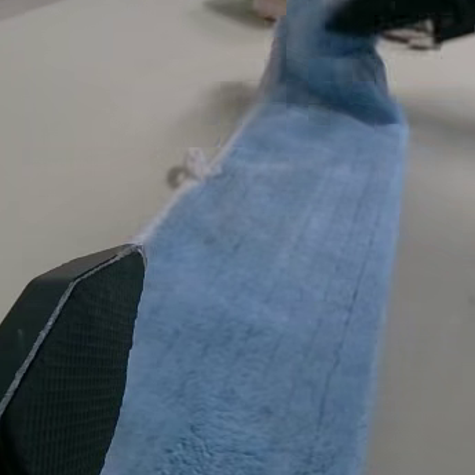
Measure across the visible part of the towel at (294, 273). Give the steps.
Physical size ~ 11.2 cm
Endpoints: (146, 248), (388, 289)
Size in pixels = sqrt((388 - 146)**2 + (289 - 248)**2) = 245 px
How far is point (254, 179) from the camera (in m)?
0.304
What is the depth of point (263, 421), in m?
0.177
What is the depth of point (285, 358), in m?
0.200
